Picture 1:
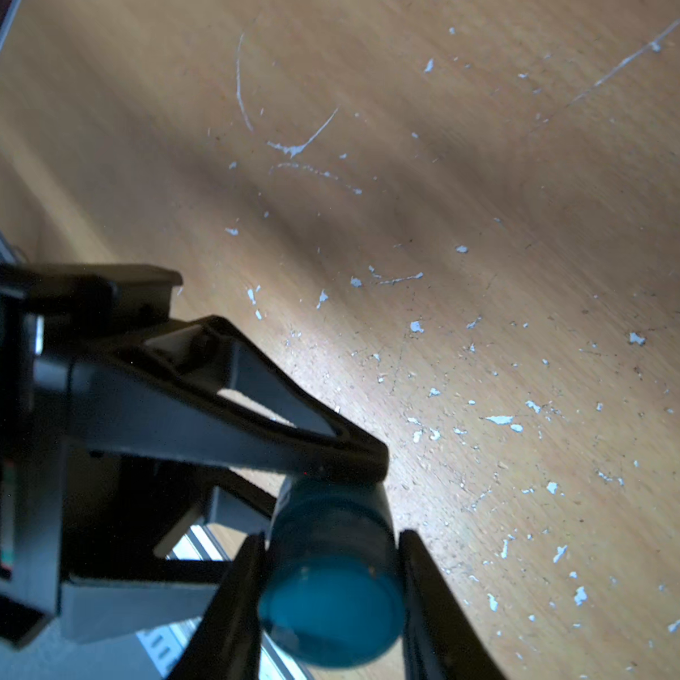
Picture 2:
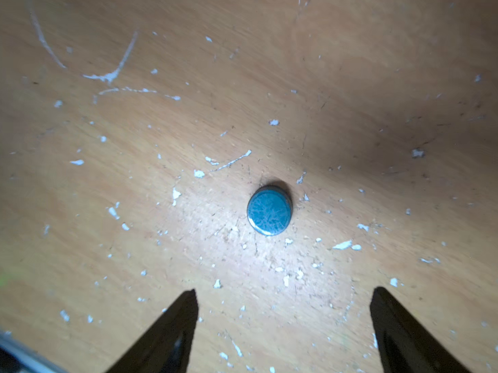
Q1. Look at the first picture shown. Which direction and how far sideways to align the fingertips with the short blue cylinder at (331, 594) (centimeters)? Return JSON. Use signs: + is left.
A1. {"left_cm": -0.2}

